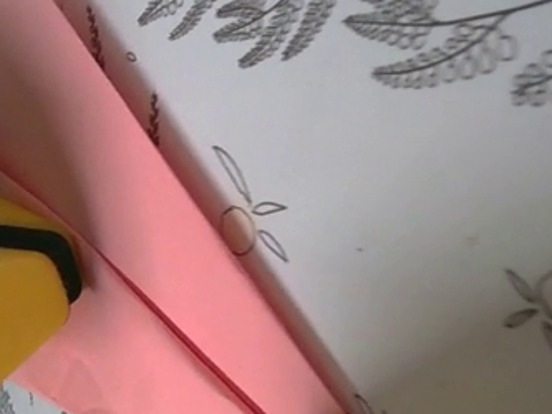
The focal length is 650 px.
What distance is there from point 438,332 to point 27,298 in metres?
0.08

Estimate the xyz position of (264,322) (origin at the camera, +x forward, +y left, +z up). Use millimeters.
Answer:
(97, 2, -17)

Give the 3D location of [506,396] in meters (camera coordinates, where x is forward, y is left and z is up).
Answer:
(0.069, -0.025, -0.021)

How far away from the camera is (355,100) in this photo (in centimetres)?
8.1

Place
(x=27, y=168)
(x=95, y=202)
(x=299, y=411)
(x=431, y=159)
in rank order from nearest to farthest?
(x=431, y=159) → (x=299, y=411) → (x=95, y=202) → (x=27, y=168)

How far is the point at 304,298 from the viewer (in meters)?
0.09

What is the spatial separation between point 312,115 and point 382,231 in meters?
0.02

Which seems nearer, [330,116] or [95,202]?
[330,116]

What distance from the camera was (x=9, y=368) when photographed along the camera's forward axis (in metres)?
0.12

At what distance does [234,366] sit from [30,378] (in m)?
0.09

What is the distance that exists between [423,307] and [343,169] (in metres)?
0.02

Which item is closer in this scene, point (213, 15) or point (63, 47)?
point (213, 15)

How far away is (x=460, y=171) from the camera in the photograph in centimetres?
7.1

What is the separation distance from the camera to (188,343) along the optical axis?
4.51 inches

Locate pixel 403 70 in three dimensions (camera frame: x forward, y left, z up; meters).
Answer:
(0.075, -0.015, 0.016)

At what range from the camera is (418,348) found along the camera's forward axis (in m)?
0.08

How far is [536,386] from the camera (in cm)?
6.6

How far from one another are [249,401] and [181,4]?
6.5 centimetres

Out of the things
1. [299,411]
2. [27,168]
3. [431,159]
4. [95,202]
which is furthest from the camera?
[27,168]

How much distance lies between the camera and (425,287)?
0.08m

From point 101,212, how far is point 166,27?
0.04m

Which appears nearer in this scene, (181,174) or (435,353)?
(435,353)

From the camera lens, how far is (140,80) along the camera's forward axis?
11.8 centimetres
